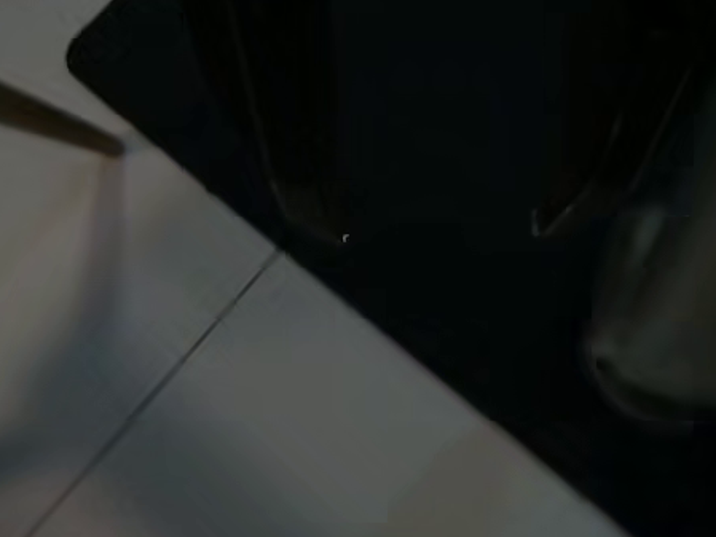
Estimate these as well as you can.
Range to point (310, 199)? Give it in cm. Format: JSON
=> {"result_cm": 8.8}
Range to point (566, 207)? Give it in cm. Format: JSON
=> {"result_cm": 9.9}
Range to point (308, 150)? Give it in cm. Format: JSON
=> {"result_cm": 8.3}
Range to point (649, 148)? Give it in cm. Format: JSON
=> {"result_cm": 8.7}
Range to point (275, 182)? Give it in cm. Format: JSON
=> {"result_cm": 8.6}
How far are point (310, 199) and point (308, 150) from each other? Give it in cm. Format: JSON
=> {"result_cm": 0.8}
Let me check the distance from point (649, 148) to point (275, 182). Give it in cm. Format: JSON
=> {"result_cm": 5.2}
